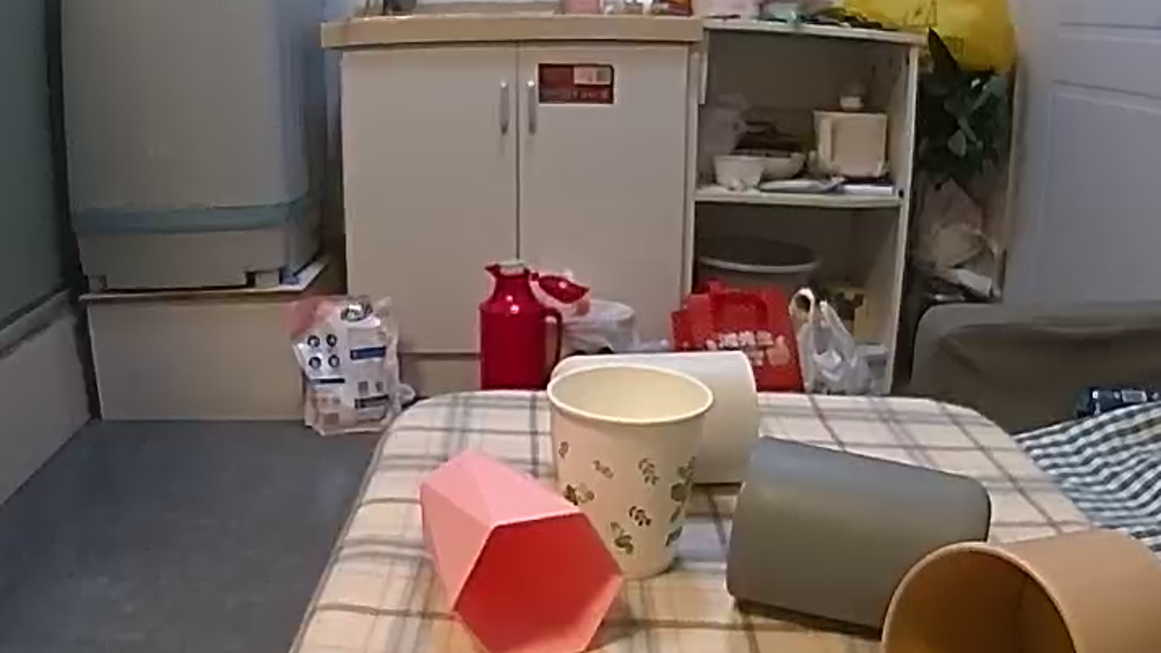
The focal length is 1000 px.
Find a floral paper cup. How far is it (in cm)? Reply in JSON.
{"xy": [625, 463], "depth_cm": 41.7}
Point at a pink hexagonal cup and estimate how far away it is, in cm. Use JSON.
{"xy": [518, 561], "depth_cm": 36.8}
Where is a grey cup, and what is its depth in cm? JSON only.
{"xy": [851, 531], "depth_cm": 37.9}
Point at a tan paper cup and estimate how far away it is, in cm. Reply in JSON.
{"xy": [1038, 650], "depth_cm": 35.0}
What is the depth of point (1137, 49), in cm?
150.3
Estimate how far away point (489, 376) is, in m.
1.779
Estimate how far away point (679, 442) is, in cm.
41.7
